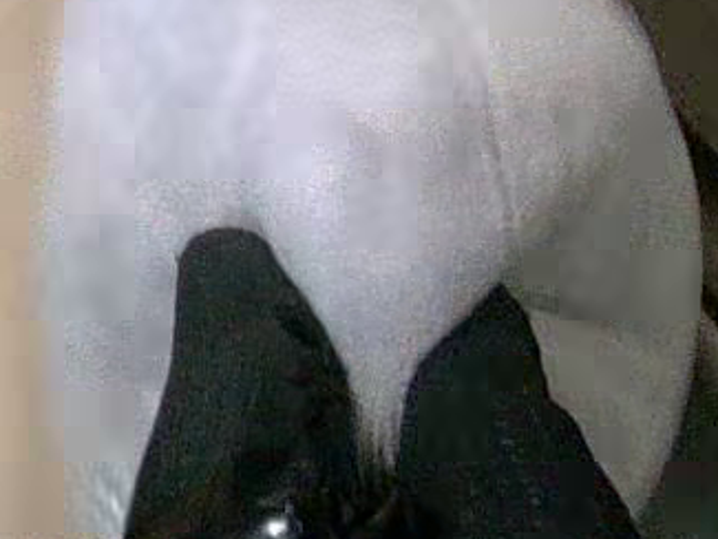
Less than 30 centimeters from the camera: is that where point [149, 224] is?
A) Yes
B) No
A) Yes

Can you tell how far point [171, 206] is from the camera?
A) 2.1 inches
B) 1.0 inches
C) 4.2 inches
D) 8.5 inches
C) 4.2 inches

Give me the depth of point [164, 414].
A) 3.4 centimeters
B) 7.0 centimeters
B) 7.0 centimeters

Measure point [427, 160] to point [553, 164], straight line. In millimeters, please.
13 millimeters

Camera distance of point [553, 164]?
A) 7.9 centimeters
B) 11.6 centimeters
A) 7.9 centimeters

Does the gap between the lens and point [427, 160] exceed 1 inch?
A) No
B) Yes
B) Yes

